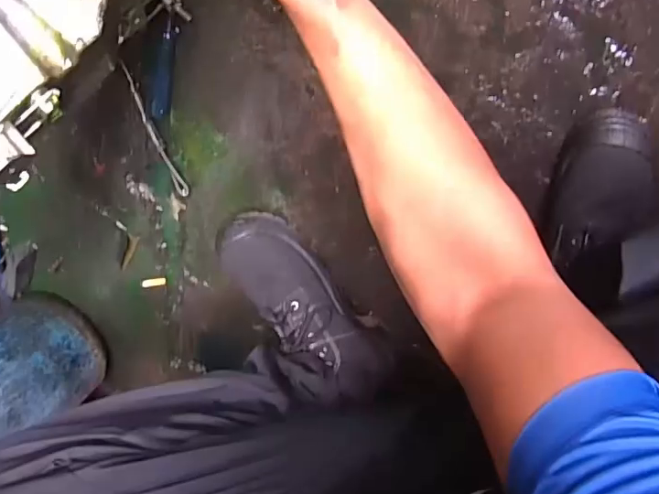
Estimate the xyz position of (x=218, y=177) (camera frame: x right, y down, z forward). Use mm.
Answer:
(-130, -82, 650)

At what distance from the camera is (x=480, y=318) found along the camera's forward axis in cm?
30.5

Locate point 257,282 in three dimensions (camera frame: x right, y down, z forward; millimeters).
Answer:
(-81, 40, 643)

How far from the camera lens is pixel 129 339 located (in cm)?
89.7

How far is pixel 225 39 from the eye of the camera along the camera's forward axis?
0.55 metres

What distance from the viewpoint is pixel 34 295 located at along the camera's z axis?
2.980ft

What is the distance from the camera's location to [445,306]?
32.4 centimetres

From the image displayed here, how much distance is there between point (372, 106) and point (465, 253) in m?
0.10

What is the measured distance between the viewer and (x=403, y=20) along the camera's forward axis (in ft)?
1.64

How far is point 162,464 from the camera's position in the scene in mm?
433

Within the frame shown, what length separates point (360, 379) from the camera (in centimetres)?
63.3

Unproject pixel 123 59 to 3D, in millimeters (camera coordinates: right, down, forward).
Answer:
(-231, -214, 590)

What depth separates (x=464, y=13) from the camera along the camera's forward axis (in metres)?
0.47
